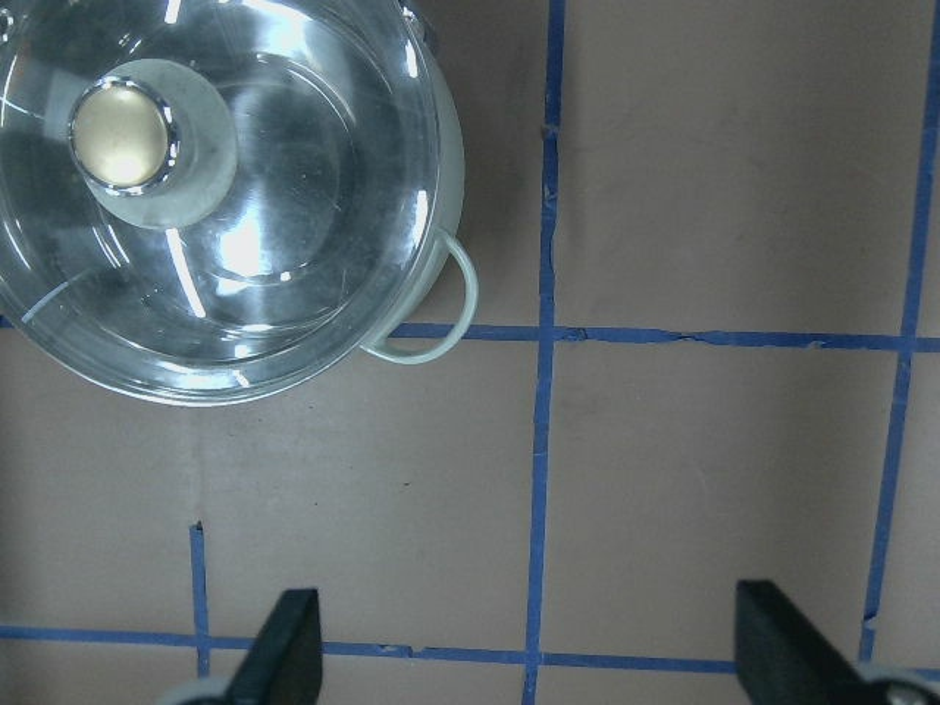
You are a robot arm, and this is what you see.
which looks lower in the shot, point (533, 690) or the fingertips In the shot, point (533, 690) appears lower than the fingertips.
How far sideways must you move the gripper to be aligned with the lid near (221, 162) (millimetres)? 117 millimetres left, roughly.
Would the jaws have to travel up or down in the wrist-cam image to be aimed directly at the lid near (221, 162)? Direction: up.
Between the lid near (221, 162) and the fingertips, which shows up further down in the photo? In the photo, the fingertips appear further down.
